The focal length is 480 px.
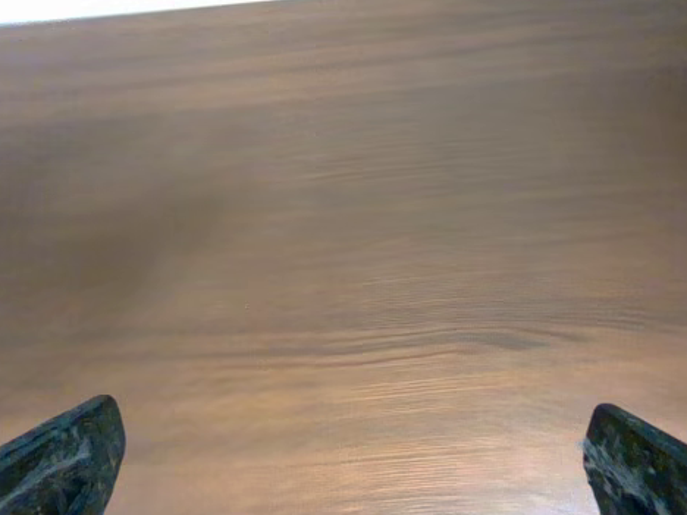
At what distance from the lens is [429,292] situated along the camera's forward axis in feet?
1.332

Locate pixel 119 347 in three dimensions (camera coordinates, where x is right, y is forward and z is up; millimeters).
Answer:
(-186, 401, -74)

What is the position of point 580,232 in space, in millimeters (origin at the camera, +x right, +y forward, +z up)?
(213, 420, 22)

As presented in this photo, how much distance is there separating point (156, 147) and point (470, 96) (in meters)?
0.321

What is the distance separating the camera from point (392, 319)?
0.398 m

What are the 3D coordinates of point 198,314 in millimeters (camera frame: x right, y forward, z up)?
(-122, 408, -49)

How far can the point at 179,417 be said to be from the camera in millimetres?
376

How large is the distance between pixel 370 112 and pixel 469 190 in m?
0.129

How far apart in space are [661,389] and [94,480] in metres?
0.412

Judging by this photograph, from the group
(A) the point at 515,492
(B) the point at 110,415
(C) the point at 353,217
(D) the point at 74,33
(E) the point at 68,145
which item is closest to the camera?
(B) the point at 110,415

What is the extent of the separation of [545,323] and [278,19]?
42.9 cm

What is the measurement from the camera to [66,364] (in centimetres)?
39.7

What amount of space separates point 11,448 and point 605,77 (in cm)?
57.0

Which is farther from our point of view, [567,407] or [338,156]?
[338,156]

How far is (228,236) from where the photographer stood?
0.435m

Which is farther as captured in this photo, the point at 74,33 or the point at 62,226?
the point at 74,33

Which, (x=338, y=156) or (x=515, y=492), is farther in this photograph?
(x=338, y=156)

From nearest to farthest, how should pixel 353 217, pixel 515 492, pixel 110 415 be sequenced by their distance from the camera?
pixel 110 415 < pixel 515 492 < pixel 353 217

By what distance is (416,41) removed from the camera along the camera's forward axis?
51.5 centimetres

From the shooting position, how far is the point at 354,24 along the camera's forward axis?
1.736 feet

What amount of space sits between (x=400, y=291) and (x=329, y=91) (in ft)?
0.747

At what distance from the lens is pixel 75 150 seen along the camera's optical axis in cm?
48.0

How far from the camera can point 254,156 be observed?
1.535 ft
